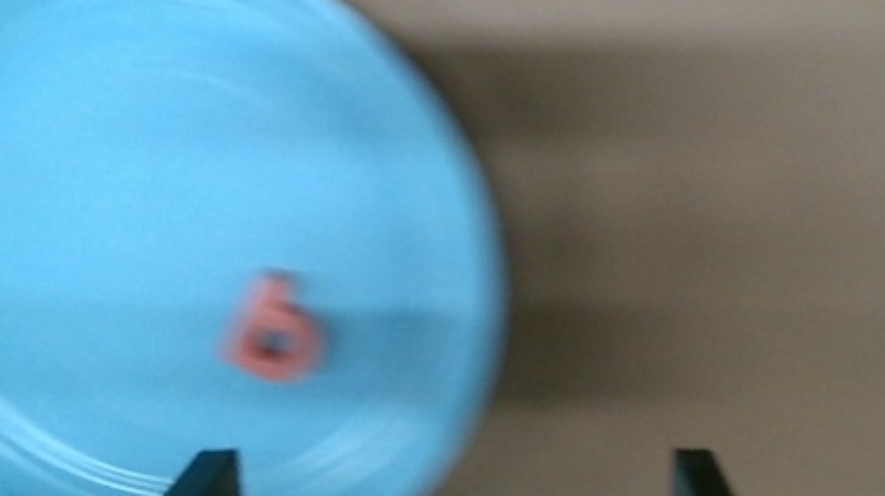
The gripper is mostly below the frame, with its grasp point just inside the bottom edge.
Operator: My hand camera: how far up or down to the blue plate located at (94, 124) from my aim? Use metres. Return JSON. Positive means down.
Robot: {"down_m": -0.067}
Operator: How far forward of the tool tip is the blue plate, along the tool axis? Use metres. Return JSON.
Robot: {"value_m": 0.081}
Operator: To center the gripper on the blue plate, go left or right? Return JSON.
Robot: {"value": "left"}
